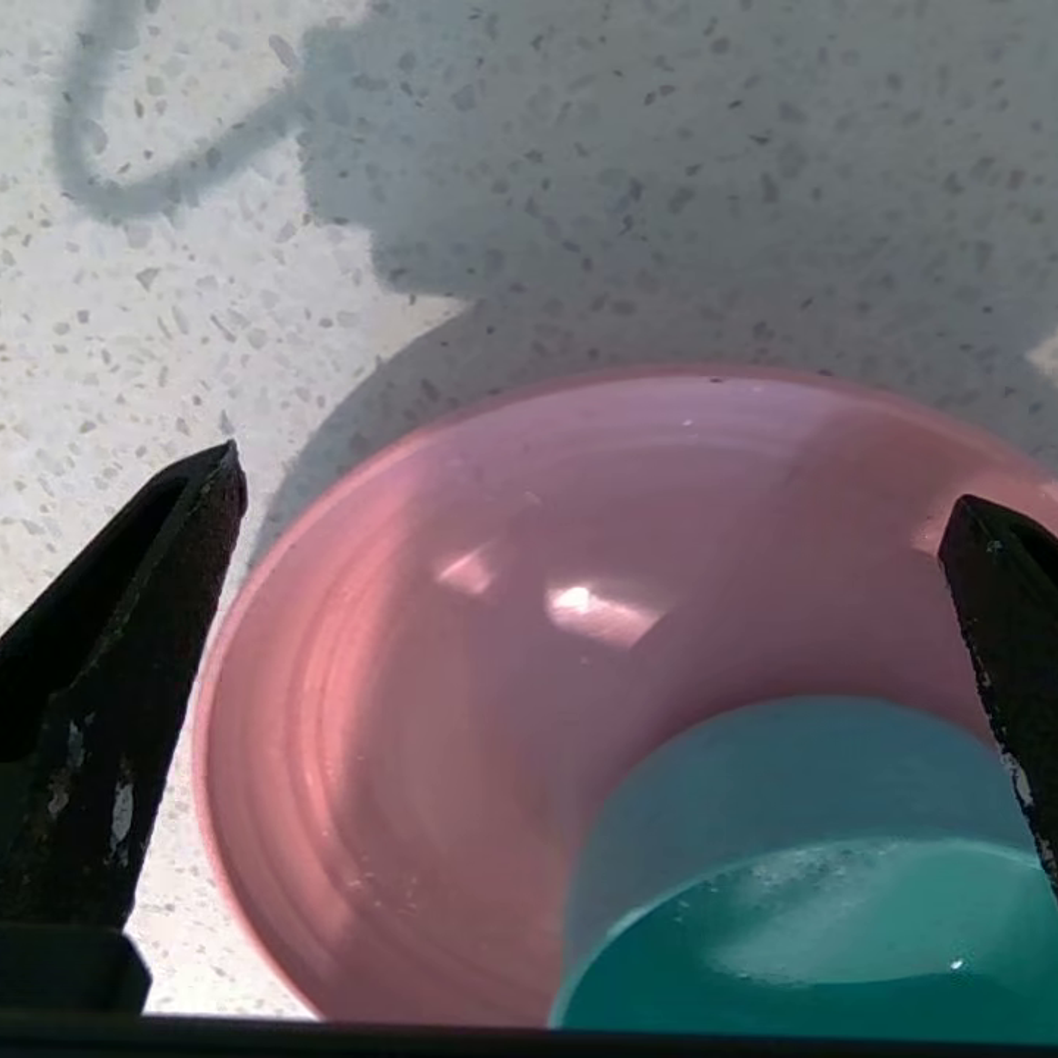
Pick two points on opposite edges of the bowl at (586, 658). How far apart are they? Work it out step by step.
True size ≈ 16.3 cm
Edge pixels: (225, 887), (960, 422)
Apparent size = √((960 - 225)² + (887 - 422)²) = 870 px
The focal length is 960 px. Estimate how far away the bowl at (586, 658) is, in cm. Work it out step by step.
Depth = focal length · true size / apparent size = 960 · 16.3 / 870 = 18.0 cm
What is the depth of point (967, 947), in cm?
21.2
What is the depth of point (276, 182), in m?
0.160
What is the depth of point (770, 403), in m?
0.156
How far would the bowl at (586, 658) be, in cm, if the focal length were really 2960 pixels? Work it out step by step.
Depth = focal length · true size / apparent size = 2960 · 16.3 / 870 = 55.5 cm
